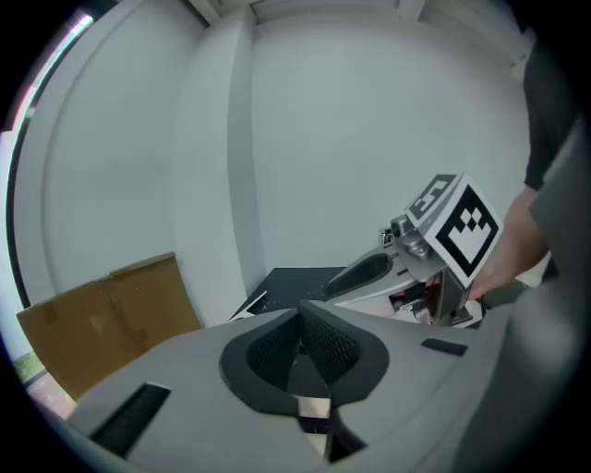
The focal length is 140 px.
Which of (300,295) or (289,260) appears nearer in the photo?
(300,295)

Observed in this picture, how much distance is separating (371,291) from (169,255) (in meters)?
0.683

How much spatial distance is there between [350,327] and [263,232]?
610mm

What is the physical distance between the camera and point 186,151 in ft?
1.356

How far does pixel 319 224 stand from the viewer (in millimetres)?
601

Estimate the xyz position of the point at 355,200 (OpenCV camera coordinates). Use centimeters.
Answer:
(24.9, -15.3, 55.6)

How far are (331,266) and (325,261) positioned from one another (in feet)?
0.115

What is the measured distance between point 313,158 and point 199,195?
0.476 m

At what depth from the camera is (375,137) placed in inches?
19.02

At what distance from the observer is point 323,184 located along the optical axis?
22.13 inches

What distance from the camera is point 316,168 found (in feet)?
1.814

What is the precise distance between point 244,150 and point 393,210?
0.688 m

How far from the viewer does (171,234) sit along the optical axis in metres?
0.487

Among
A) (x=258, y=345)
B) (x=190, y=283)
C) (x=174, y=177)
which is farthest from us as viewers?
(x=190, y=283)

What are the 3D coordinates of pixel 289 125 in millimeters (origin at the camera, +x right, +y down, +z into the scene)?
(-31, -494, 525)

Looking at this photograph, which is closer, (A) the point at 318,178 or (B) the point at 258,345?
(B) the point at 258,345

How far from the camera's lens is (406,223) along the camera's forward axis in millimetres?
132

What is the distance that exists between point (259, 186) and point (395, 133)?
0.667 meters

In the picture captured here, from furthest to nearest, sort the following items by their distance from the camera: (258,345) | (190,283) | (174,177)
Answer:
(190,283), (174,177), (258,345)

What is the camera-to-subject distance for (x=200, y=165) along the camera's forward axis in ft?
1.365

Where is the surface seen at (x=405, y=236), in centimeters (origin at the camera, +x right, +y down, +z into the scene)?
(11.9, 0.0, 12.9)

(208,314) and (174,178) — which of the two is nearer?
(174,178)

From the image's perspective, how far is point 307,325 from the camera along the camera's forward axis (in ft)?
0.300
